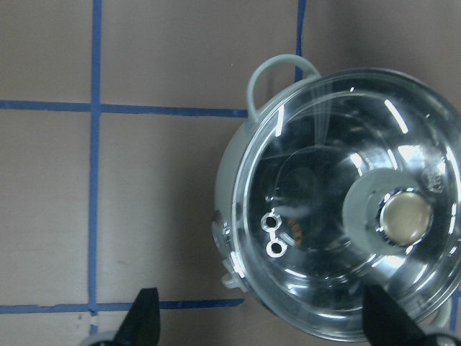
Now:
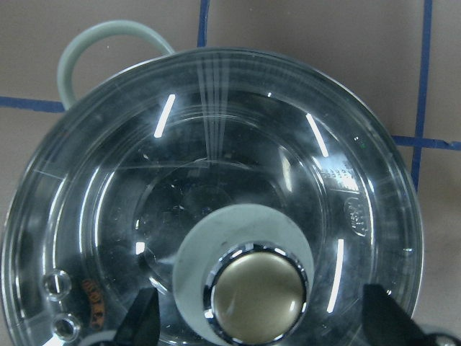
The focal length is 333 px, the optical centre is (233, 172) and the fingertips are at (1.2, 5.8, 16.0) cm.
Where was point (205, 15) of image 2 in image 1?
[301, 35]
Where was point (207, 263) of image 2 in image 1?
[367, 204]
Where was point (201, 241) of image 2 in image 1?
[360, 192]
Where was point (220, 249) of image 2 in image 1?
[373, 194]
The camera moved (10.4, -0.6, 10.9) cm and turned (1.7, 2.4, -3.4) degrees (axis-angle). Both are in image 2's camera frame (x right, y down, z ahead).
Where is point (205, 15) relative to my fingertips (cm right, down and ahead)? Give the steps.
Match in image 1: (301, 35)
Lens distortion: small
Without the rotation = (301, 35) rotated by (-1.7, -2.4, 3.4) degrees = (293, 51)
Parallax in x = 293 − 205 = 88 px
Pixels from centre = 293 − 233 = 60 px
Depth = (focal length × move right − pixels from centre × move ahead) / parallax = (333 × 10.4 − 60 × 10.9) / 88 = (3463.2 − 654) / 88 = 2809.2 / 88 = 31.9 cm
Right of the camera = (x − centre x) × depth / focal length = (205 − 233) × 31.9 / 333 = -2.7 cm
Down from the camera = (y − centre y) × depth / focal length = (15 − 172) × 31.9 / 333 = -15.0 cm
Offset = (right, down, depth) − fingertips = (-2.7, -15.0, 31.9) − (1.2, 5.8, 16.0) = (-3.9, -20.8, 15.9) cm
Would the fingertips close on that exact spot? no
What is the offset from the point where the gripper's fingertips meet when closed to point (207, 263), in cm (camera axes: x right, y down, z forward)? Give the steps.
Match in image 1: (367, 204)
Lens distortion: small
Without the rotation = (367, 204) rotated by (-1.7, -2.4, 3.4) degrees = (349, 221)
Parallax in x = 349 − 207 = 142 px
Pixels from centre = 349 − 233 = 116 px
Depth = (focal length × move right − pixels from centre × move ahead) / parallax = (333 × 10.4 − 116 × 10.9) / 142 = (3463.2 − 1264.4) / 142 = 2198.8 / 142 = 15.5 cm
Right of the camera = (x − centre x) × depth / focal length = (207 − 233) × 15.5 / 333 = -1.2 cm
Down from the camera = (y − centre y) × depth / focal length = (263 − 172) × 15.5 / 333 = 4.2 cm
Offset = (right, down, depth) − fingertips = (-1.2, 4.2, 15.5) − (1.2, 5.8, 16.0) = (-2.4, -1.6, -0.5) cm
Would the fingertips close on that exact spot? maybe
